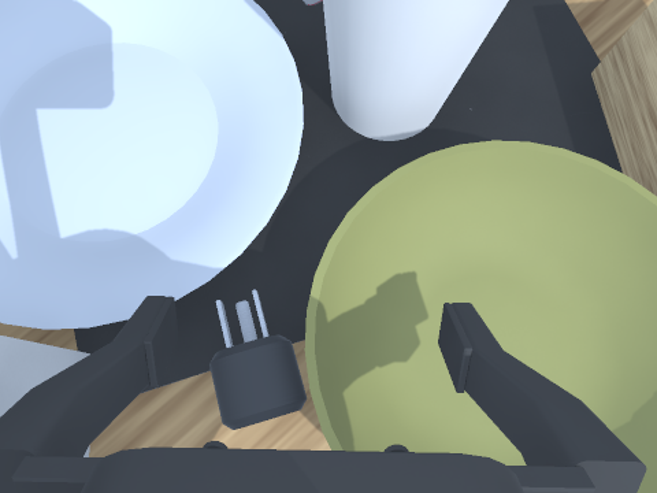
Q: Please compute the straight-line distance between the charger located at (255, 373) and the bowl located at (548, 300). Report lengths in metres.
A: About 0.115 metres.
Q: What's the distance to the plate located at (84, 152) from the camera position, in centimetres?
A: About 20.4 centimetres.
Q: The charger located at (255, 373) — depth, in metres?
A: About 0.152 metres.
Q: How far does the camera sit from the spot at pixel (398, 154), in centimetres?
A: About 21.3 centimetres.
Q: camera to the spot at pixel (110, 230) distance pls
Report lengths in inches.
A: About 7.6 inches.
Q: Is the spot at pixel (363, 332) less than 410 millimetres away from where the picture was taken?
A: Yes.
